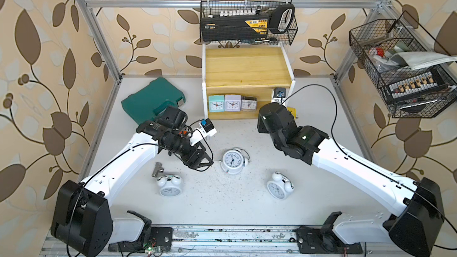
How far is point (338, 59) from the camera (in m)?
1.171
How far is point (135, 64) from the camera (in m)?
1.203
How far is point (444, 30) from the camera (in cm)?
70.1
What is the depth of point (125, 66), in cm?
122.6
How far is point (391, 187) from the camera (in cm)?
43.4
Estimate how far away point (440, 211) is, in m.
0.436
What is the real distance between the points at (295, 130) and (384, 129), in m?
0.601
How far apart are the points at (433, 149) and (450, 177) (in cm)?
9.4
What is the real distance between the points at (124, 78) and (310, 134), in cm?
102.1
